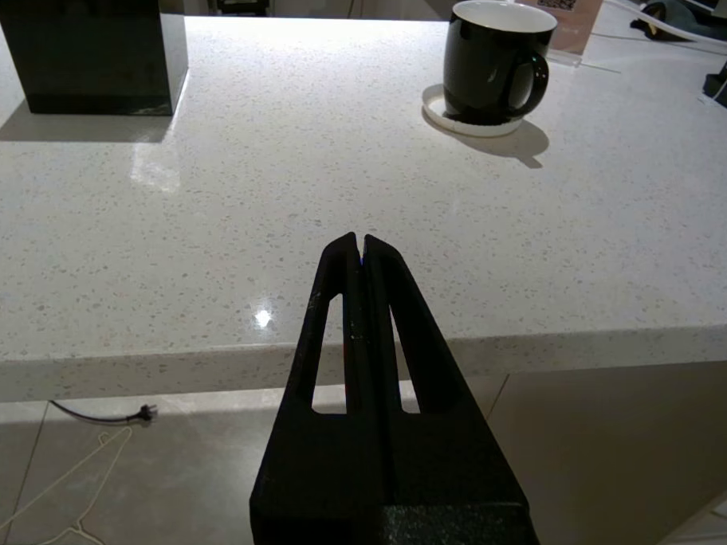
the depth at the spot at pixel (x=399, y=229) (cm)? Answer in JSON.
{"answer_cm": 37.7}
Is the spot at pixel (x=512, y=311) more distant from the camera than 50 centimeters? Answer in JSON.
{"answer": false}
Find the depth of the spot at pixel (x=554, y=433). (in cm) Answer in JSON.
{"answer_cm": 85.6}
